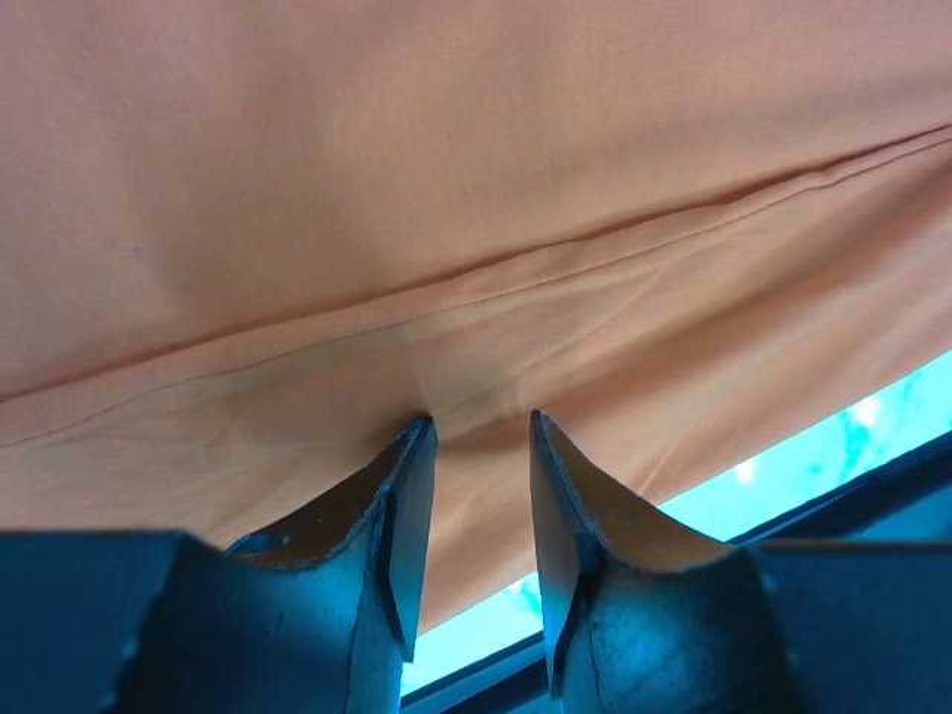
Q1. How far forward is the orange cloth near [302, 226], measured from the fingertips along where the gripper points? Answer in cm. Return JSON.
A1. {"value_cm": 1.7}

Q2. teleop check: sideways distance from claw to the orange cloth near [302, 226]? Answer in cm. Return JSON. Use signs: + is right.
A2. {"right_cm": -3.6}

